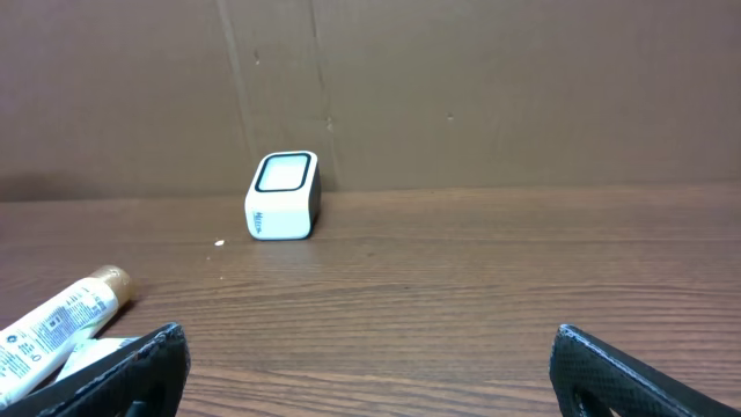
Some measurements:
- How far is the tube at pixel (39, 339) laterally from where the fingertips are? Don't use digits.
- Twenty-nine centimetres to the left.
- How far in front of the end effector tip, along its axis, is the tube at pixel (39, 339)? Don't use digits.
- Seventeen centimetres.
